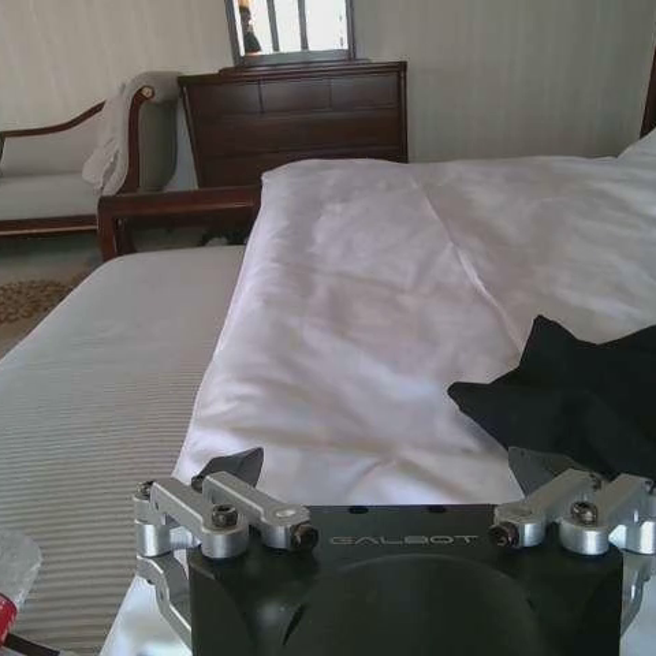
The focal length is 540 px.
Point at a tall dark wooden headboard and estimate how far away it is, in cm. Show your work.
Position in the image: (256, 119)
Endpoints: (191, 130), (406, 116)
Apparent span = √((406 - 191)² + (130 - 116)²) = 215 px
Physical span ≈ 112.6 cm
Distance = focal length · physical span / apparent span = 540 · 112.6 / 215 = 282.8 cm
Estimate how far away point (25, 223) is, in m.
2.731
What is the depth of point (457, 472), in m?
0.376
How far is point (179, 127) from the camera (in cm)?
296.8
